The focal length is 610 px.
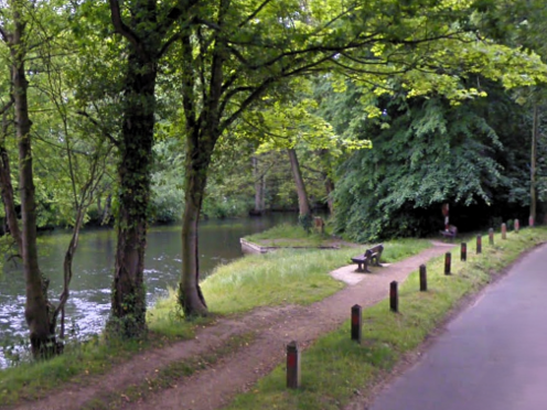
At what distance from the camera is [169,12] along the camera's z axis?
7295 millimetres

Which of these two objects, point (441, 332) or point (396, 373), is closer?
point (396, 373)

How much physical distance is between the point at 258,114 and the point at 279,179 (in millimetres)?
32419

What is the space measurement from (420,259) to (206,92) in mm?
10651

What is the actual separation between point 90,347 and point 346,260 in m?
11.3

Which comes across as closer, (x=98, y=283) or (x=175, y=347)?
(x=175, y=347)

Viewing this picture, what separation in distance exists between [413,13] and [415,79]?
3.13 meters

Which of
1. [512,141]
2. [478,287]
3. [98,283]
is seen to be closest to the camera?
[478,287]

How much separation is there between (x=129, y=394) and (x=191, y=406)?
85 cm

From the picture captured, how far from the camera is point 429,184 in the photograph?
2324 cm

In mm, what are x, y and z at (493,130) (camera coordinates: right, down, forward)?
(8952, -3084, 24870)

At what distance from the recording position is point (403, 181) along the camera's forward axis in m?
24.4

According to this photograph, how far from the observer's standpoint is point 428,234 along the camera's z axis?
26872 mm

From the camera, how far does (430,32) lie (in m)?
8.77

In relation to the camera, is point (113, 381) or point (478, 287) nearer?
point (113, 381)

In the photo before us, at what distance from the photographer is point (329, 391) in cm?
725

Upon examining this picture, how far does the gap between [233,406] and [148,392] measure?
128 cm

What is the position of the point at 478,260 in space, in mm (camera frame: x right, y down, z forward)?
(5352, 1419, 16245)

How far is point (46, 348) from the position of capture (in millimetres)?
9920

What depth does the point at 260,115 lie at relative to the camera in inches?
481

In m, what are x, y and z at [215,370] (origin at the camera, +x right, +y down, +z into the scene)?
(-0.79, 2.22, 8.40)

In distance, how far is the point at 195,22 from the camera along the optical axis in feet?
25.0

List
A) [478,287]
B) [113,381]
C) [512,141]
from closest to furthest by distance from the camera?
[113,381] < [478,287] < [512,141]
